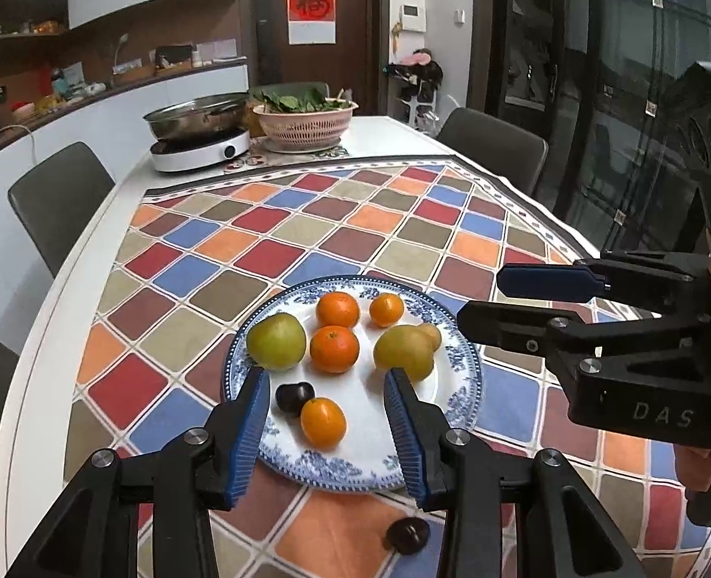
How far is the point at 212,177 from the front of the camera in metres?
0.601

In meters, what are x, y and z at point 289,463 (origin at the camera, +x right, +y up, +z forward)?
(-0.043, -0.119, 0.197)

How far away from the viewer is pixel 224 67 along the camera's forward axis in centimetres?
137.6

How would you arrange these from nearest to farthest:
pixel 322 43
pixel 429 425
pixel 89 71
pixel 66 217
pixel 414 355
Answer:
pixel 429 425
pixel 414 355
pixel 66 217
pixel 89 71
pixel 322 43

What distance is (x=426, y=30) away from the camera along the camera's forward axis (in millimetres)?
1734

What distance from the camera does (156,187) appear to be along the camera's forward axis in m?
0.576

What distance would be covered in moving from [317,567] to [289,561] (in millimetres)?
18

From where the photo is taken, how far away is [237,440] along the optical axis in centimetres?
7.9

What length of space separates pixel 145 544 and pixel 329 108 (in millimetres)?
859

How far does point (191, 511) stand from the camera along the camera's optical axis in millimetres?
51

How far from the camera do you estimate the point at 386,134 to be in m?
0.883

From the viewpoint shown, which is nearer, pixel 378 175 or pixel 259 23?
pixel 378 175

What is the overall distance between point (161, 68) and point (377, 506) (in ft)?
6.901

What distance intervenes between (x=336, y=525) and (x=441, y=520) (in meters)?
0.072

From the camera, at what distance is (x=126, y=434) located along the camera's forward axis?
202mm

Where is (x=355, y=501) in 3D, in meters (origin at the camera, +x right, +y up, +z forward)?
(0.003, -0.144, 0.189)

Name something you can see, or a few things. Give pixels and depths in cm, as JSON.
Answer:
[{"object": "steel pan", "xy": [198, 118], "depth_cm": 55.7}, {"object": "blue-and-white plate", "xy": [463, 400], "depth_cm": 24.1}, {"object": "green apple", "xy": [276, 341], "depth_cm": 24.1}, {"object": "dark plum", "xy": [408, 535], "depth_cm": 15.5}, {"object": "yellowish pear", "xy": [405, 352], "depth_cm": 23.8}, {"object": "checked tablecloth", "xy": [320, 230], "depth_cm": 44.3}]

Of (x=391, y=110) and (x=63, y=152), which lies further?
(x=391, y=110)
